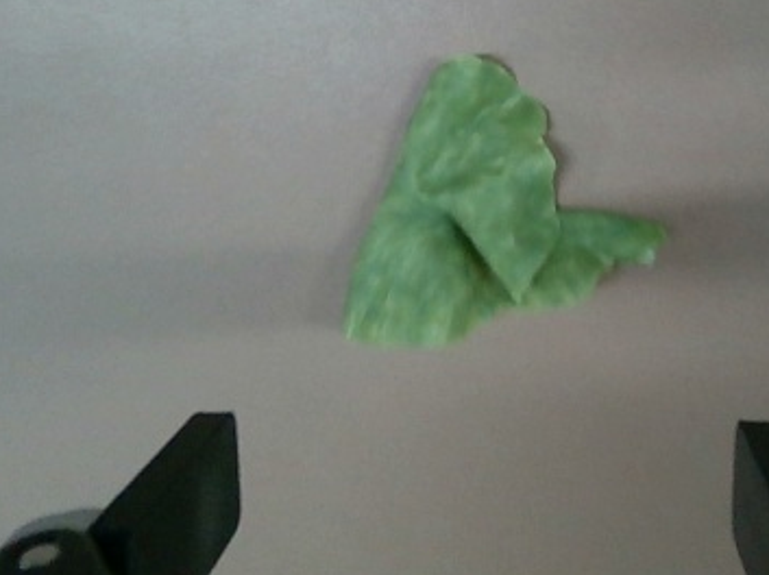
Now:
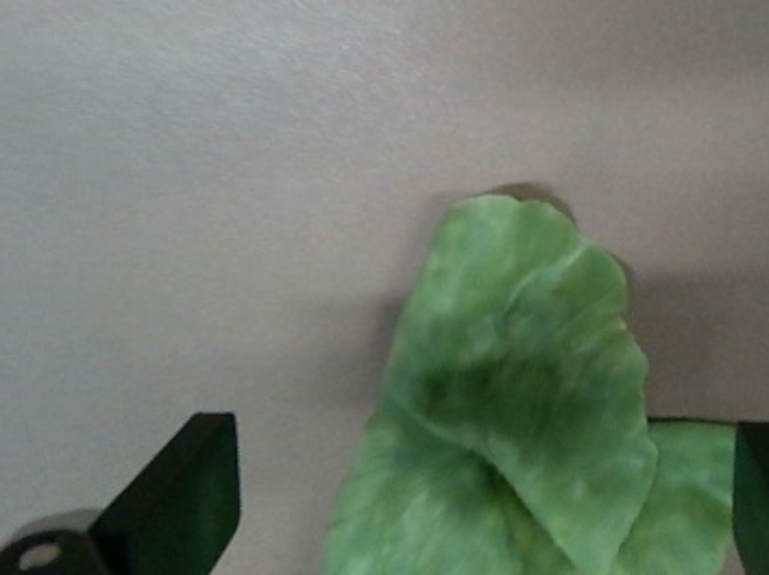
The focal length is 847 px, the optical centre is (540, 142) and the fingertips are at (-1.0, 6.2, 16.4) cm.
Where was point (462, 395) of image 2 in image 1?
[442, 178]
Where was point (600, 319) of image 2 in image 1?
[528, 138]
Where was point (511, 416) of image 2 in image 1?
[470, 194]
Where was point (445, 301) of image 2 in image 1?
[433, 120]
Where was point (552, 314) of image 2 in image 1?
[499, 134]
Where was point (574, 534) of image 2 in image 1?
[505, 267]
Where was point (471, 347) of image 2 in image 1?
[448, 150]
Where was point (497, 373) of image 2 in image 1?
[464, 166]
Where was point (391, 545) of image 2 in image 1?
[393, 269]
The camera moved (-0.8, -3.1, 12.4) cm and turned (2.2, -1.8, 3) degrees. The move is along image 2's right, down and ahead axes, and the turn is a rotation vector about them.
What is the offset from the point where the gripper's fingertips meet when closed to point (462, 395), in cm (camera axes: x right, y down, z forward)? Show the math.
Same point in image 1: (442, 178)
Lens distortion: small
Corrected for the turn = (442, 178) rotated by (-2.2, 1.8, -3) degrees = (472, 215)
Shift in y = 215 - 395 = -180 px
Pixels from centre = 215 - 142 = 73 px
Depth = (focal length * move down - pixels from centre * move ahead) / shift = (847 * (-3.1) - 73 * 12.4) / (-180) = (-2625.7 - 905.2) / (-180) = -3530.9 / (-180) = 19.6 cm
Right of the camera = (x - centre x) * depth / focal length = (462 - 540) * 19.6 / 847 = -1.8 cm
Down from the camera = (y - centre y) * depth / focal length = (395 - 142) * 19.6 / 847 = 5.9 cm
From the fingertips = (right, down, depth) - fingertips = (-1.8, 5.9, 19.6) - (-1.0, 6.2, 16.4) = (-0.8, -0.3, 3.2) cm
Would the fingertips close on that exact spot? no
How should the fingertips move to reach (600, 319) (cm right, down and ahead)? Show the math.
Same point in image 1: (528, 138)
Lens distortion: small
Corrected for the turn = (528, 138) rotated by (-2.2, 1.8, -3) degrees = (555, 170)
Shift in y = 170 - 319 = -149 px
Pixels from centre = 170 - 142 = 28 px
Depth = (focal length * move down - pixels from centre * move ahead) / shift = (847 * (-3.1) - 28 * 12.4) / (-149) = (-2625.7 - 347.2) / (-149) = -2972.9 / (-149) = 20.0 cm
Right of the camera = (x - centre x) * depth / focal length = (600 - 540) * 20.0 / 847 = 1.4 cm
Down from the camera = (y - centre y) * depth / focal length = (319 - 142) * 20.0 / 847 = 4.2 cm
From the fingertips = (right, down, depth) - fingertips = (1.4, 4.2, 20.0) - (-1.0, 6.2, 16.4) = (2.4, -2.0, 3.6) cm
Would the fingertips close on that exact spot? no
